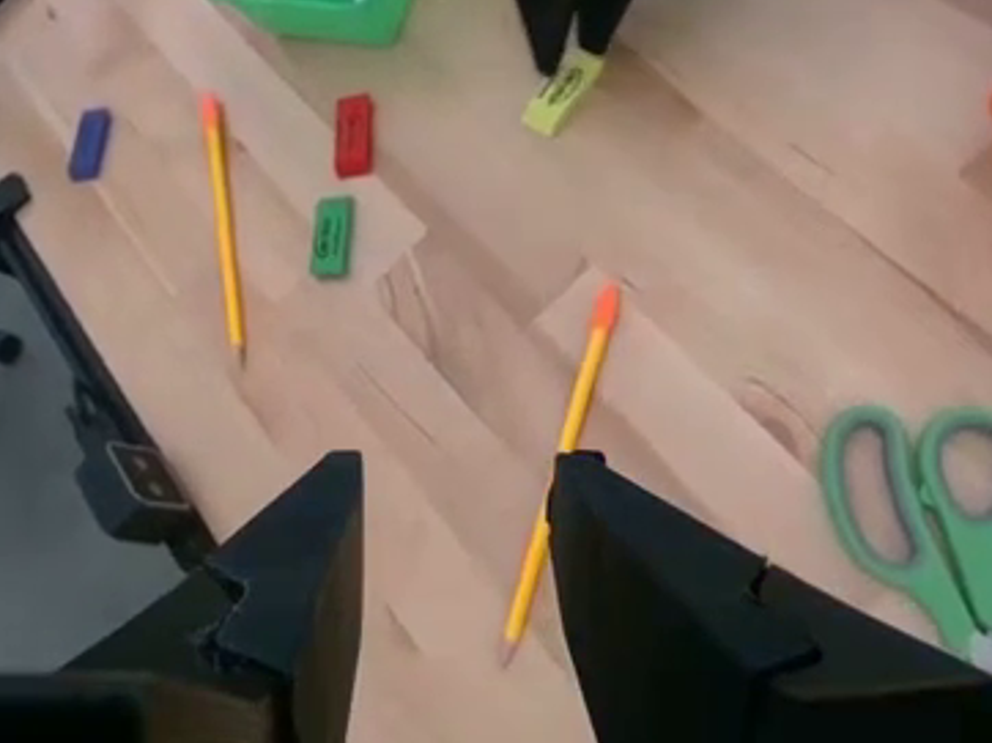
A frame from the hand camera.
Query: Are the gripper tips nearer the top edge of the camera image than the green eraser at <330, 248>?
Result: No.
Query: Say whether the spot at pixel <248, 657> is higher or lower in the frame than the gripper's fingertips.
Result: In the frame, the spot at pixel <248, 657> appears lower than the gripper's fingertips.
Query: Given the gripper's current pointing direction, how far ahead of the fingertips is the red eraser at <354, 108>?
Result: Close to 435 mm.
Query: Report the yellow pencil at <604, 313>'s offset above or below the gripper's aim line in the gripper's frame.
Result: It's 85 mm down in the gripper's frame.
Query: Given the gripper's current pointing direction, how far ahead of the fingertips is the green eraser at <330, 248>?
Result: Close to 384 mm.
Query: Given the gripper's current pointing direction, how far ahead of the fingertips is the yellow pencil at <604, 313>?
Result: Close to 308 mm.
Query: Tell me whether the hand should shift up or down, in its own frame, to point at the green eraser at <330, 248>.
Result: Move down.
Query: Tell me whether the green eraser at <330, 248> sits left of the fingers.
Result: yes
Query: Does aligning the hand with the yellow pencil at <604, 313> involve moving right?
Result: yes
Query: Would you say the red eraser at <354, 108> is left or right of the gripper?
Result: Left!
